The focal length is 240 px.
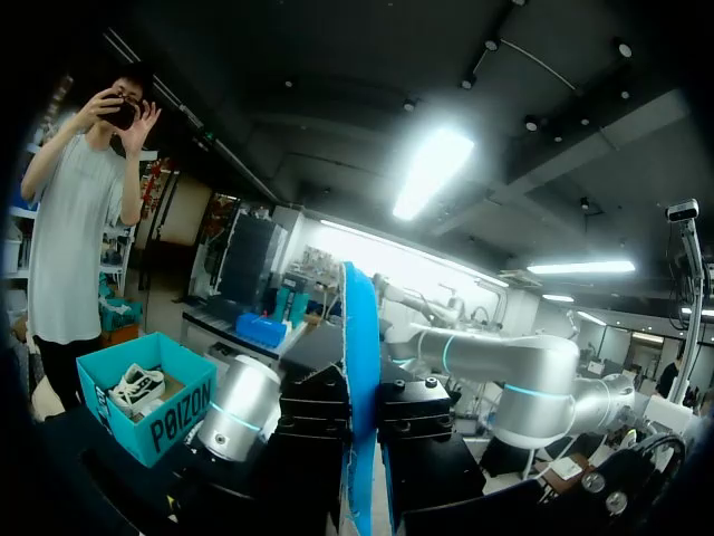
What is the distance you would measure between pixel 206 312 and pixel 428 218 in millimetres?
3813

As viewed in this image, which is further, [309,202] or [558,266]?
[309,202]

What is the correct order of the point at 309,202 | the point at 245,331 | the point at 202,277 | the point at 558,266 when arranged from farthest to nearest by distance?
the point at 309,202
the point at 202,277
the point at 558,266
the point at 245,331

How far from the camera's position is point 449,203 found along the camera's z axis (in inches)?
135.07

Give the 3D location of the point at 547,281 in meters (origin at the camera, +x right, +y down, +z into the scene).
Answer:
(4.144, 0.122, 4.288)

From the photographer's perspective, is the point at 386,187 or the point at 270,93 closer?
the point at 270,93

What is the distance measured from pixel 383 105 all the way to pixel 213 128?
2.496 meters

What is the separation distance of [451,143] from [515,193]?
1080mm

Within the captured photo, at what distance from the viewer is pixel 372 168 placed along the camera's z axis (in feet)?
10.444

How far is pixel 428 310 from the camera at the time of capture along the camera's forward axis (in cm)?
152.6

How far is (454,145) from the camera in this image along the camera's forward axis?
1.622 m

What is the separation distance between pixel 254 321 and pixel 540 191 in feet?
10.674

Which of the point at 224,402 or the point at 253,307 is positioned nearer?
the point at 224,402

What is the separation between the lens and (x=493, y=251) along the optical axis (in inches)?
183.11

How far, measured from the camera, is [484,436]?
1.539 metres

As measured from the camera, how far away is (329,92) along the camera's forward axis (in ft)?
6.447

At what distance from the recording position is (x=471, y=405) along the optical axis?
5.834ft

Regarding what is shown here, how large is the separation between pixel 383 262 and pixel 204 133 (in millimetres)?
4161

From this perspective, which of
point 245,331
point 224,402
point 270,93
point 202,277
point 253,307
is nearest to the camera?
point 224,402

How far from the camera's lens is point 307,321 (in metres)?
2.466

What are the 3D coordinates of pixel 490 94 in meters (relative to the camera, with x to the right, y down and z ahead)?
(1.023, -1.524, 1.317)

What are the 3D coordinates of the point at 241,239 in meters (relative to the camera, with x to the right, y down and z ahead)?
(-1.093, -0.322, 1.812)

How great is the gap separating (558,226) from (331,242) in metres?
4.152
